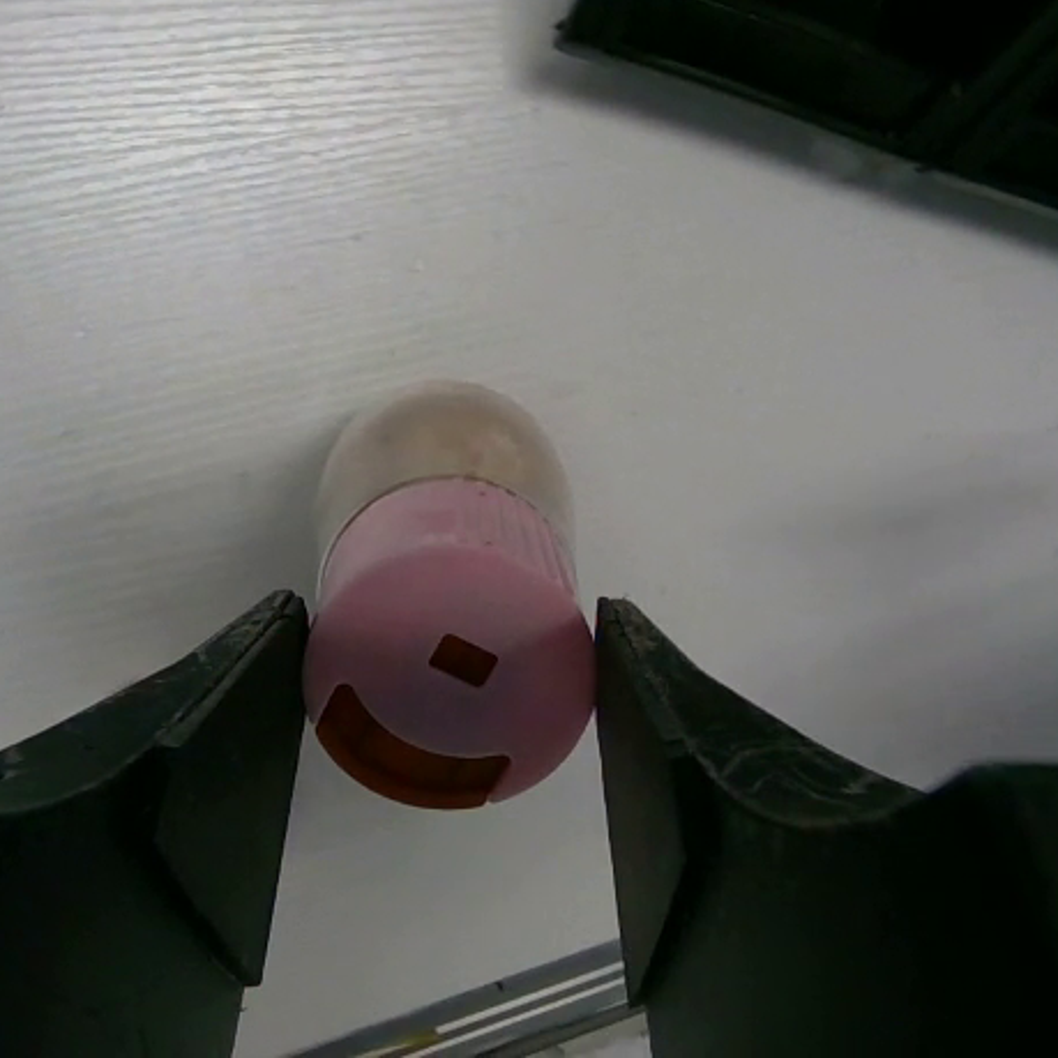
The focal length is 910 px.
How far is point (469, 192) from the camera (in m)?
0.265
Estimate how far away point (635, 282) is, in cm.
28.5
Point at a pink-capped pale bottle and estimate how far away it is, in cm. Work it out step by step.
Pixel: (448, 667)
Edge pixels: (319, 595), (575, 595)
Apparent span = 575 - 319 = 256 px
Real span ≈ 3.9 cm
Distance from the camera = focal length * real span / apparent span = 910 * 3.9 / 256 = 13.9 cm
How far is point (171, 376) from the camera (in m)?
0.254
